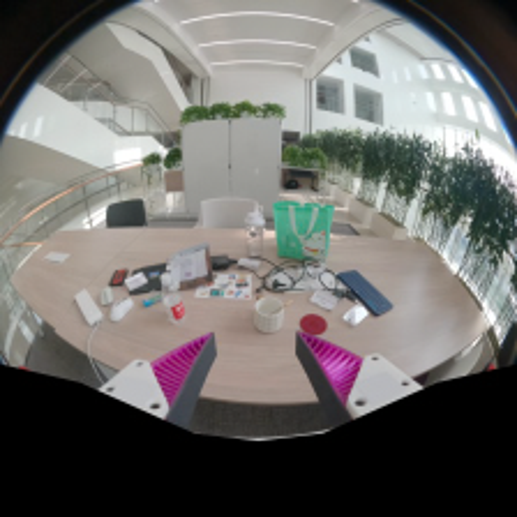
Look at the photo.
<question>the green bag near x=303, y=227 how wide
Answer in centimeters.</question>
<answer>Around 23.8cm</answer>
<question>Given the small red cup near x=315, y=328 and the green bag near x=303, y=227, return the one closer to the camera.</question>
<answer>The small red cup</answer>
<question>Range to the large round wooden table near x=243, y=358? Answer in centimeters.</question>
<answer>Around 49.8cm</answer>
